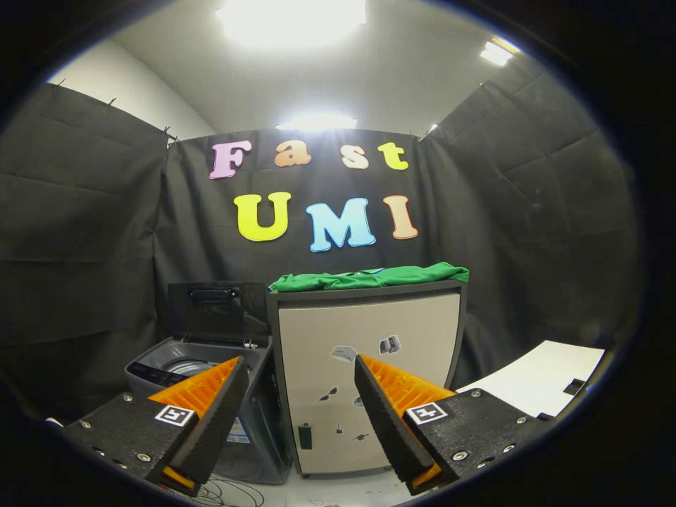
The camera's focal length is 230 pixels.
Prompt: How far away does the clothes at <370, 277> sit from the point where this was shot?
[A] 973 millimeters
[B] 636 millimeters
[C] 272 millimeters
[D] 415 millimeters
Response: D

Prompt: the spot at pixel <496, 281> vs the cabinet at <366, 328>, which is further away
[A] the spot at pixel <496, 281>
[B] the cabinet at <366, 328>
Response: A

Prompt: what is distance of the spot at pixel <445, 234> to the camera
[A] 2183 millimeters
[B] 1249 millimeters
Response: B

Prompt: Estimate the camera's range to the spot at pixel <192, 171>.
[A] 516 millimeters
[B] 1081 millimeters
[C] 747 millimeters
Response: B

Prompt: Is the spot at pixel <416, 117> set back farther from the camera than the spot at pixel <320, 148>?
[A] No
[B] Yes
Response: B

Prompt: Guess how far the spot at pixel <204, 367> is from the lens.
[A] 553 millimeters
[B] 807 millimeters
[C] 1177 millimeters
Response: A

